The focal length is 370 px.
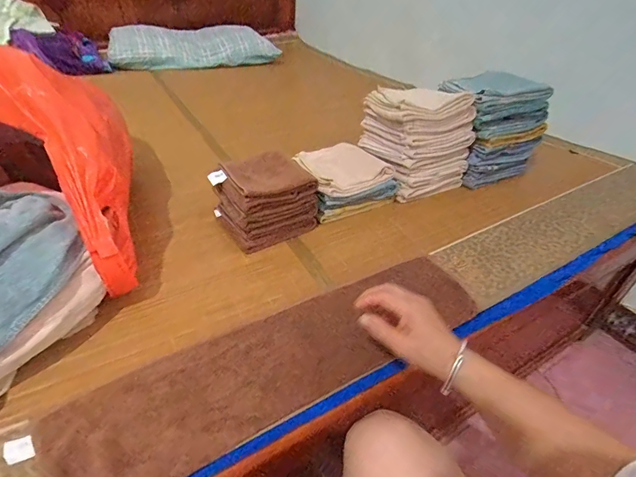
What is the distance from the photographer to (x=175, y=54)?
58.78 inches

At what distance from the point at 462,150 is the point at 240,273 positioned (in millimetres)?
511

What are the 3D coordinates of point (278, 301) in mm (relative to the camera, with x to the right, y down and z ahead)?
(-58, 94, 543)

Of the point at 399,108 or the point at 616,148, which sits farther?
the point at 616,148

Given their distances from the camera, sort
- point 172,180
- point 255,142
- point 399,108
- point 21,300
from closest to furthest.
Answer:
point 21,300 → point 399,108 → point 172,180 → point 255,142

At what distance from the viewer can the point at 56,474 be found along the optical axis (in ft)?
1.18

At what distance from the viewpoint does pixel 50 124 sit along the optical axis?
48.8 centimetres

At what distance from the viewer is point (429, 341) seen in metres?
0.40

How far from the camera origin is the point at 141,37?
4.812ft

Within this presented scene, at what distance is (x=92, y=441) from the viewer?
38.5cm

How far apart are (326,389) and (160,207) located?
0.50m

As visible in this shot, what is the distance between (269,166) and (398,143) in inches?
10.27

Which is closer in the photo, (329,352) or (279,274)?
(329,352)

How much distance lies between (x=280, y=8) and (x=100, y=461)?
2.02 meters

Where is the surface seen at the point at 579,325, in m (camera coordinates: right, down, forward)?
(0.734, 0.245, 1.025)

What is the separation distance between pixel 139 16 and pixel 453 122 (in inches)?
66.91

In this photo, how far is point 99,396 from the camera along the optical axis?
1.364 ft

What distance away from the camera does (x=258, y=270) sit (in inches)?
23.47

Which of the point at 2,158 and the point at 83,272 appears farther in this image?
the point at 2,158

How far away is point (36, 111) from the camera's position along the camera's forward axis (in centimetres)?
48.6

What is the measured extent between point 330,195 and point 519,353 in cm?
80.2

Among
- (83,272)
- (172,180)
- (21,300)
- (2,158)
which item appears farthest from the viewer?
(172,180)

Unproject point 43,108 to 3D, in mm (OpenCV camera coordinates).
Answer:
(-365, -172, 485)
